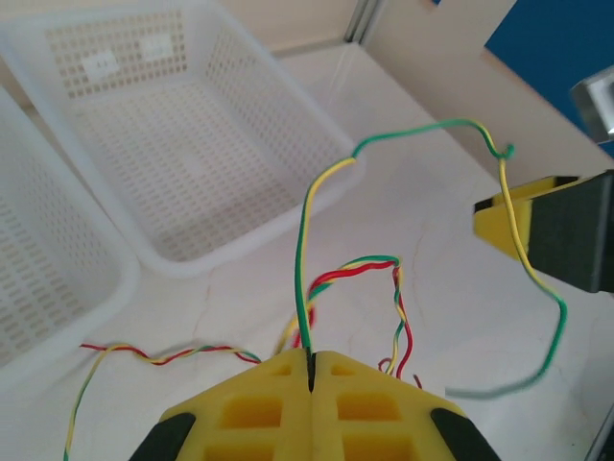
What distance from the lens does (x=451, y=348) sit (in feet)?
1.49

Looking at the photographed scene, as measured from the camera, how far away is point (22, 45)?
1.296ft

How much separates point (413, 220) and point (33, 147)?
17.73 inches

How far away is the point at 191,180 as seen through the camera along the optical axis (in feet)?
1.52

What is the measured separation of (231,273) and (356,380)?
363mm

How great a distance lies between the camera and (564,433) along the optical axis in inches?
17.23

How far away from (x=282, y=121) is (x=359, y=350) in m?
0.29

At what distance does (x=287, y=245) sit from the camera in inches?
18.20

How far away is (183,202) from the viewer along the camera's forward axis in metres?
0.45

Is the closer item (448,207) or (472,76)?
(448,207)

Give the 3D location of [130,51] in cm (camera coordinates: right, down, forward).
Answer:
(-22.5, -22.7, 47.6)

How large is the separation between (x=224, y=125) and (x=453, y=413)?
0.51 m

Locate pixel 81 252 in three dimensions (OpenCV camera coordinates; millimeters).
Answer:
(-206, 20, 340)

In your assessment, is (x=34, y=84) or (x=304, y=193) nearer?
(x=34, y=84)

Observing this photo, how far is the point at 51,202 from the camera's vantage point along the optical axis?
13.29 inches

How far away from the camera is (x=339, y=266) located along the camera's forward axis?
468mm

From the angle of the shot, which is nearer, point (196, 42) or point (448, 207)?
point (196, 42)
